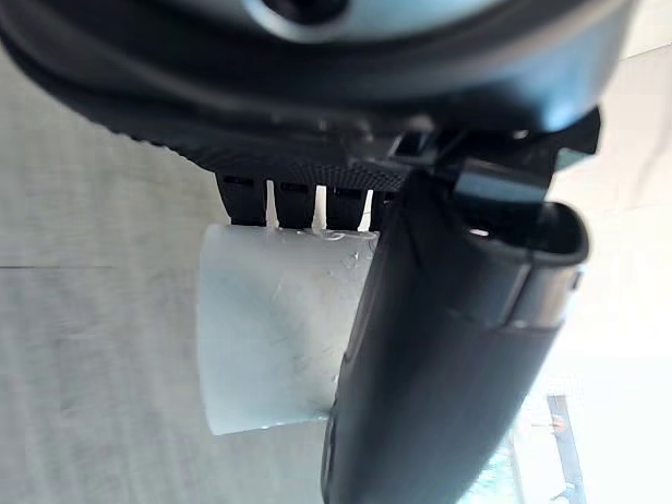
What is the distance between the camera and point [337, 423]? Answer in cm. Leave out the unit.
7.6
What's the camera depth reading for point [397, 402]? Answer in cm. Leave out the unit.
5.9
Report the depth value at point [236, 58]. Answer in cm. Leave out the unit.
4.5
